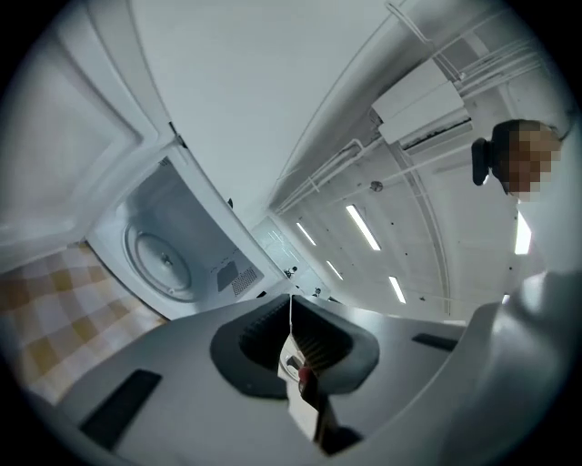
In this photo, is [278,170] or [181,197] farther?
[278,170]

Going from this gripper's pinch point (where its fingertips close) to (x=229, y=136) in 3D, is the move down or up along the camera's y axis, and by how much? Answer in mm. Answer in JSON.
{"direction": "up", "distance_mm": 636}

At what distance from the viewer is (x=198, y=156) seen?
0.66 m

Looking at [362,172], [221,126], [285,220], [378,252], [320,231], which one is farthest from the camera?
[285,220]

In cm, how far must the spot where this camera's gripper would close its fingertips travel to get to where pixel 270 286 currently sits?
19.1

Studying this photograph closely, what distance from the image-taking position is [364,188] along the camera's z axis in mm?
2636

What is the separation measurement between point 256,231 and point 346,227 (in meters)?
3.39

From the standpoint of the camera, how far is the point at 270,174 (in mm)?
1970

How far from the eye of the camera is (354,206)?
2541 mm

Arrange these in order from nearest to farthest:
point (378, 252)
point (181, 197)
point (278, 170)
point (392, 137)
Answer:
point (181, 197) → point (392, 137) → point (278, 170) → point (378, 252)

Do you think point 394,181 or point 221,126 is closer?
point 221,126

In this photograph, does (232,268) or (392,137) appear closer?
(232,268)

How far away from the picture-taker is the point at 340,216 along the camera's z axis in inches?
150.02

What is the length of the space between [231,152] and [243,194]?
1113 millimetres

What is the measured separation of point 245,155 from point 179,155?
41.60 inches

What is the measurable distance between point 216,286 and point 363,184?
10.602ft

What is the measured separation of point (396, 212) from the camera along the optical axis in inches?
96.83

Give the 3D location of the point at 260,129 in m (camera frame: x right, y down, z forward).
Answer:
(-0.215, -0.730, 0.841)

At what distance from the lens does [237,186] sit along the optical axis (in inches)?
59.91

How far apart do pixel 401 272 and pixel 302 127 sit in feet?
13.71

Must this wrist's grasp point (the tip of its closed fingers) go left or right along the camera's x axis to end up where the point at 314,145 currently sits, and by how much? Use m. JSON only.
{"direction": "right", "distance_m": 0.372}

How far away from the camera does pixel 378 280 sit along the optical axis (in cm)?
414.7

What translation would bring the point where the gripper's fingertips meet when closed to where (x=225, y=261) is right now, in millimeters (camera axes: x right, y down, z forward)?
(-222, 46, 315)

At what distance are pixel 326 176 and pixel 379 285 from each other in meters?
4.26

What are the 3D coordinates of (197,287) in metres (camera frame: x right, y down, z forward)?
(-0.255, 0.153, 0.322)

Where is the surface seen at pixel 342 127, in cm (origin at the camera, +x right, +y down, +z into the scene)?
(85.7, -172.1, 188.3)

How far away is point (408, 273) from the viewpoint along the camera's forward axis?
2.95 m
